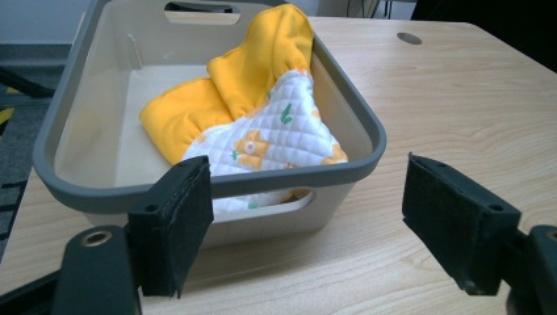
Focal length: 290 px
For this image, determine the depth of the crumpled yellow-and-white quilted cloth at (254, 121).
Answer:
227 mm.
For this image, determine the depth of the grey plastic bin at (217, 180).
Answer:
138 mm.
For this image, determine the depth of the spot at pixel (522, 57).
Answer:
564 mm.
For this image, determine the depth of the spot at pixel (288, 223).
Answer:
198 mm.
For this image, determine the depth of the spot at pixel (221, 269).
Answer:
198 mm.
For this image, determine the depth of the spot at pixel (485, 211).
Answer:
67 mm.
hey which is further back, the spot at pixel (444, 177) or the spot at pixel (322, 226)
Answer:
The spot at pixel (322, 226).
How far is it from the spot at pixel (221, 269) over to the crumpled yellow-and-white quilted cloth at (254, 121)?
Answer:
113 mm.
